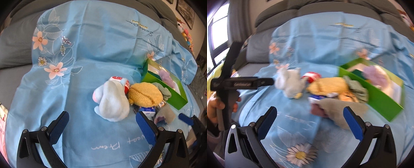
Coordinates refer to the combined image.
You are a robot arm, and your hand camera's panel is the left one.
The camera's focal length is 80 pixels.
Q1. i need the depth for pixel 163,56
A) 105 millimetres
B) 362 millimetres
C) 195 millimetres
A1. B

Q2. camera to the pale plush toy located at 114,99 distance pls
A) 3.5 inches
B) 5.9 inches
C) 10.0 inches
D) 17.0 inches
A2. B

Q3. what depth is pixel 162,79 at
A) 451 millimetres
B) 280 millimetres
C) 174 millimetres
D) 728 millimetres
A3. B

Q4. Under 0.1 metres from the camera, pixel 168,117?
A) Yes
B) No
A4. B

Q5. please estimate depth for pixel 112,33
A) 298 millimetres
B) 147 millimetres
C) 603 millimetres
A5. A

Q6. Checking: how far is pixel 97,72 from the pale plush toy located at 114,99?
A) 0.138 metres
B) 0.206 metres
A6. B

